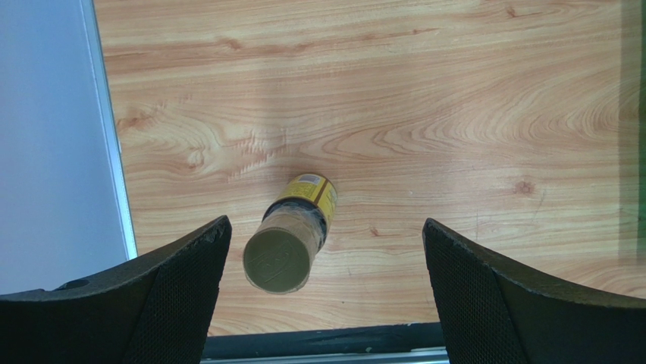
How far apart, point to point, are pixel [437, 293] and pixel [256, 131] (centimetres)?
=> 20.3cm
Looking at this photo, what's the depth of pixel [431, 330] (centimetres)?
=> 30.0cm
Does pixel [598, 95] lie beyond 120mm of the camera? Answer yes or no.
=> yes
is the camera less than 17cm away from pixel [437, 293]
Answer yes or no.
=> yes
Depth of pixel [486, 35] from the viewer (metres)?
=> 0.260m
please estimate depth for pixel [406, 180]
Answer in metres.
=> 0.279m
